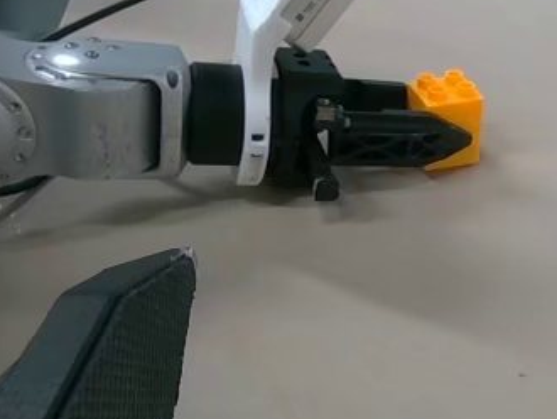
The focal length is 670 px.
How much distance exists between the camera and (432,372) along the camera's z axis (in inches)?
9.35

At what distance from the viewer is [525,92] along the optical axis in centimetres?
39.3

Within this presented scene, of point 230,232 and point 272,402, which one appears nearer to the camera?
point 272,402

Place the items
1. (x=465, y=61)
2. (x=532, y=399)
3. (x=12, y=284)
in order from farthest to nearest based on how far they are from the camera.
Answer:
(x=465, y=61) > (x=12, y=284) > (x=532, y=399)

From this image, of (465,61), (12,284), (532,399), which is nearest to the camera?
(532,399)

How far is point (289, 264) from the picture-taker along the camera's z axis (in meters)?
0.29

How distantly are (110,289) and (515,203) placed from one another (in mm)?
265

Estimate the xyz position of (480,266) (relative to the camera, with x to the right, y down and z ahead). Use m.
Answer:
(0.086, 0.024, 0.278)

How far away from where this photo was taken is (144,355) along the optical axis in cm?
8.1

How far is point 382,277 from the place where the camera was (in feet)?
0.91

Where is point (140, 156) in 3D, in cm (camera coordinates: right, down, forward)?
(-5.7, -2.2, 29.1)

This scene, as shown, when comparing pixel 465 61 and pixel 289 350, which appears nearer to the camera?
pixel 289 350

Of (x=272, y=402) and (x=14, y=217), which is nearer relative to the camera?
(x=272, y=402)

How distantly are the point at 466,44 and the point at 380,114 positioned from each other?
183mm

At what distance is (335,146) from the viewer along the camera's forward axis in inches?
11.84

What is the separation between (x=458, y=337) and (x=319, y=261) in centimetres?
6.9

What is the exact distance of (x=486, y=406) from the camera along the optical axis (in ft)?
0.73

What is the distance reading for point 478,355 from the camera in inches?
9.50

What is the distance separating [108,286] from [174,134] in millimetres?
213

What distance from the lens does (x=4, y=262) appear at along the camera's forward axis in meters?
0.30

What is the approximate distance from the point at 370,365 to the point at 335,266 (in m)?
0.06

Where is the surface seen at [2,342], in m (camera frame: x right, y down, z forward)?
(-0.104, 0.051, 0.271)

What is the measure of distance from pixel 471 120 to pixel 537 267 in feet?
0.28
